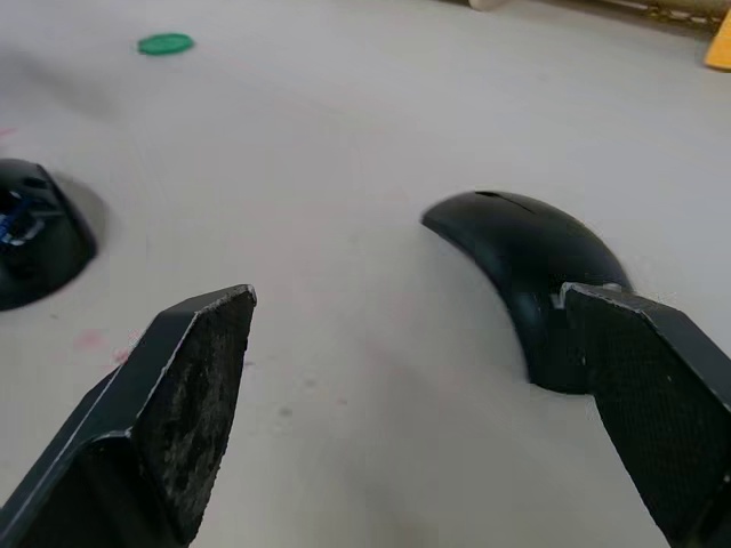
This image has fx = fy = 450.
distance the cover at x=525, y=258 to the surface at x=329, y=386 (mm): 87
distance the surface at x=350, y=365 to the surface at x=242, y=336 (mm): 75
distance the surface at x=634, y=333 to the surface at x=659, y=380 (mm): 9
